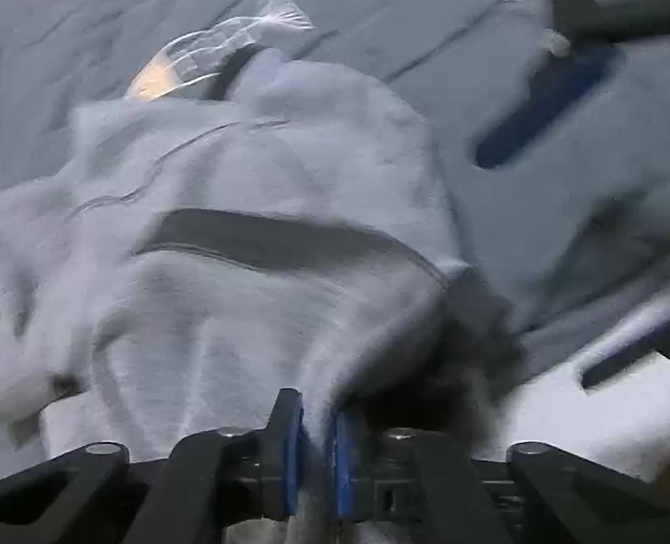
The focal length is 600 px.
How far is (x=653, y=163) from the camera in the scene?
0.27m

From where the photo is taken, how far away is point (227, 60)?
327 millimetres

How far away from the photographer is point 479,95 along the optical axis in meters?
0.31

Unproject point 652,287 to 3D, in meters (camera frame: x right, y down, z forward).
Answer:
(0.142, 0.007, 0.248)

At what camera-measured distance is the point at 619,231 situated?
0.861ft

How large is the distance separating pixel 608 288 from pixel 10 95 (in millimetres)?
415

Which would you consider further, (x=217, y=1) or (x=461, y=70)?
(x=217, y=1)

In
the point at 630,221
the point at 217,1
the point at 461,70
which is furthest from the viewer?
the point at 217,1

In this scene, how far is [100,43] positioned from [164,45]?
60mm

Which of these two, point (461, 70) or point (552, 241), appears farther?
point (461, 70)

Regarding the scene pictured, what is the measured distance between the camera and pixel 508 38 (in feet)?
1.07

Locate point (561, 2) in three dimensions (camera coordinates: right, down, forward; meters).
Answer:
(0.069, -0.082, 0.165)

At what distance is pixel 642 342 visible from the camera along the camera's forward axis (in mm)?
140

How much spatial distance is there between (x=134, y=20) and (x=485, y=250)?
1.021ft

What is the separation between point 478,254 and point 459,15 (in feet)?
0.55

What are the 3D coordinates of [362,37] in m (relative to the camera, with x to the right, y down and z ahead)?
(0.017, -0.140, 0.347)

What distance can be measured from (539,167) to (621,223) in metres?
0.05

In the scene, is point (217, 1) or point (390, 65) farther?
point (217, 1)

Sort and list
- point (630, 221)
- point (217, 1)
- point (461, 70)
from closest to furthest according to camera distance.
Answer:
point (630, 221)
point (461, 70)
point (217, 1)

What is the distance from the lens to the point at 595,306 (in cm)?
24.9

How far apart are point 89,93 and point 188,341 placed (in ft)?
0.92

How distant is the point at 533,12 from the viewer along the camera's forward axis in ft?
1.09

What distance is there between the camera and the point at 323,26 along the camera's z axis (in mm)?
359
